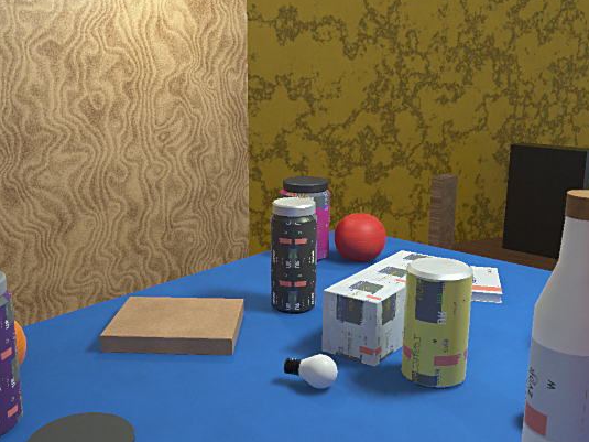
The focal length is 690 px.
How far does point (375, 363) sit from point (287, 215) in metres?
0.219

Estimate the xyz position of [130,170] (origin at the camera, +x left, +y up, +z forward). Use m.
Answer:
(0.303, 0.093, 1.259)

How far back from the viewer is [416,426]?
0.634m

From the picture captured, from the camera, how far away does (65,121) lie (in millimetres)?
1142

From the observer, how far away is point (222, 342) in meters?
0.769

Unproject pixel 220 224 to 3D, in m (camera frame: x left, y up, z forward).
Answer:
(0.157, -0.007, 1.457)

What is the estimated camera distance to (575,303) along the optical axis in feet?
1.685

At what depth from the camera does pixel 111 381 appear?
2.327ft

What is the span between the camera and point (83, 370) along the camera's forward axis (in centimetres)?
73.3

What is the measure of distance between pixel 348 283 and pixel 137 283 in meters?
0.640

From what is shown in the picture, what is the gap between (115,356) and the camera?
768 millimetres

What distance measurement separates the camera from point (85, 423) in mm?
622

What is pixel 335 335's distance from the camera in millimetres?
772

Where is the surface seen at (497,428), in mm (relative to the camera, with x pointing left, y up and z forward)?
(-184, -189, 633)
